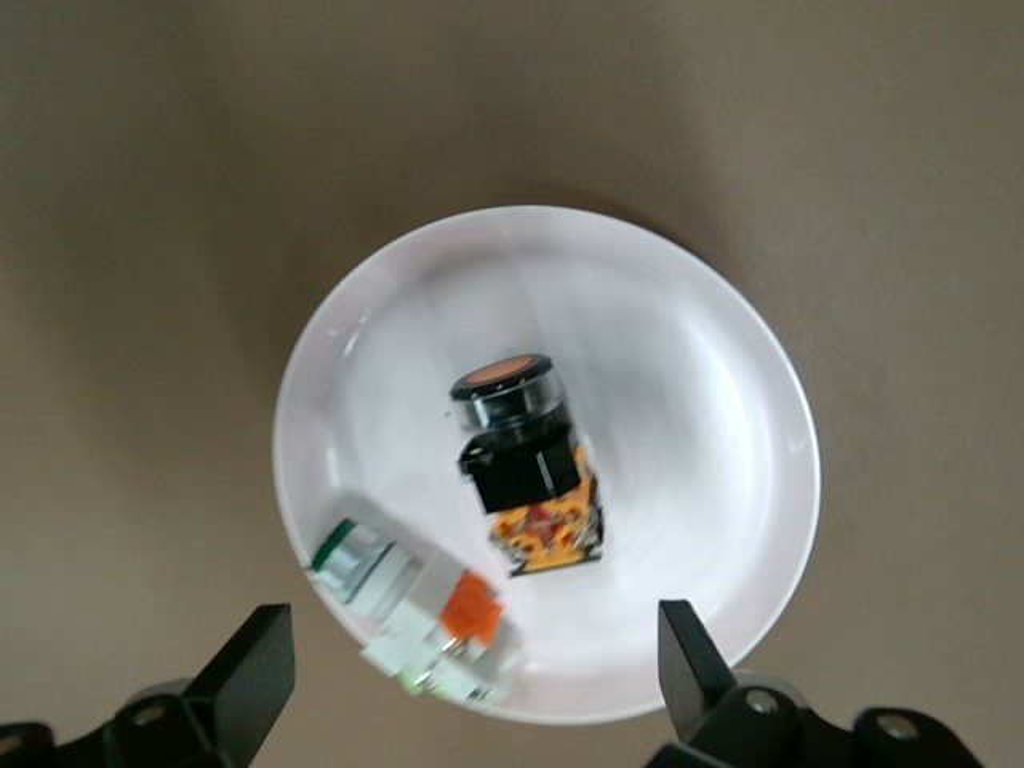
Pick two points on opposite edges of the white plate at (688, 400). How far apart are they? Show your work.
Actual size ≈ 18.1 cm
Edges: (340, 283), (769, 626)
Size in the image = sqrt((769 - 340)^2 + (626 - 283)^2) = 549 px
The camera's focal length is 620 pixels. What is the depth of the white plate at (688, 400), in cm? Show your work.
Distance from the camera = focal length * actual size / size in the image = 620 * 18.1 / 549 = 20.4 cm
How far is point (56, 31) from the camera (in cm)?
22.0
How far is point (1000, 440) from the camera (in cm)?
19.2
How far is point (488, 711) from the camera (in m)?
0.23
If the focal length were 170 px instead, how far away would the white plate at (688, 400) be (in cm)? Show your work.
Distance from the camera = focal length * actual size / size in the image = 170 * 18.1 / 549 = 5.6 cm
